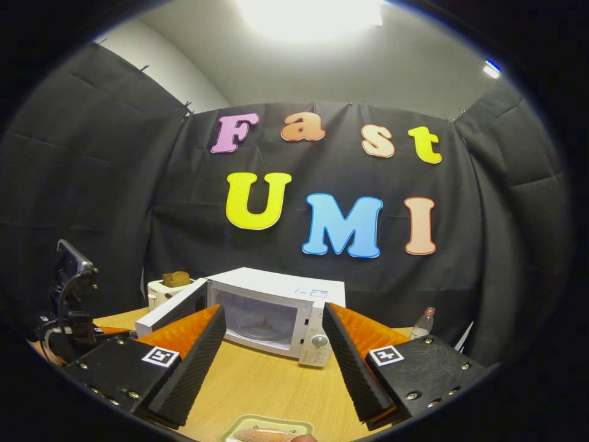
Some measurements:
Please tell me the depth of the surface at (354, 131) as seen from the camera. approximately 893 millimetres
Tell me how much more distant the surface at (297, 86) is than the surface at (159, 230). approximately 1010 millimetres
Camera distance of the surface at (357, 254)? approximately 807 millimetres
distance from camera to the surface at (344, 179)? approximately 864 millimetres
distance from camera to the surface at (349, 159)? approximately 874 millimetres
In the actual world, the surface at (354, 131) is how far from the surface at (159, 230)? approximately 1258 millimetres
